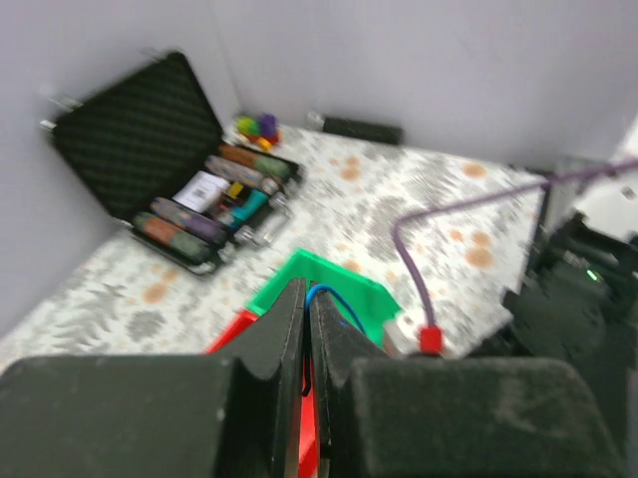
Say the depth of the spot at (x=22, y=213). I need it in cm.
62.3 cm
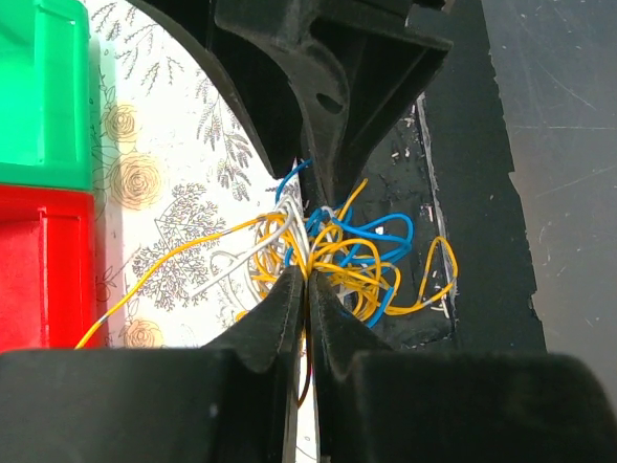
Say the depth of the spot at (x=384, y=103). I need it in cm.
15.6 cm
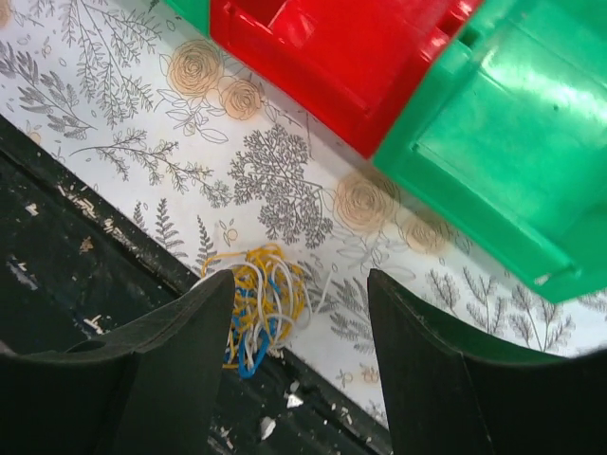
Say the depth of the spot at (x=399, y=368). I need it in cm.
10.2 cm
